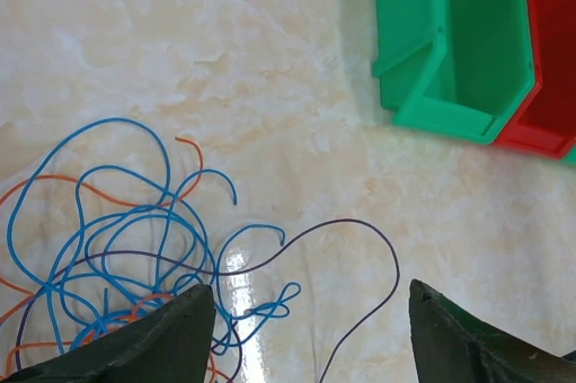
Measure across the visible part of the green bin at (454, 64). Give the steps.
True span ~ 13.4 cm
Opposite edges: (379, 55), (532, 55)
Span in the image = 532 - 379 = 153 px
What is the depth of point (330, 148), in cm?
35.9
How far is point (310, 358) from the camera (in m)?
0.326
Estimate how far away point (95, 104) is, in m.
0.270
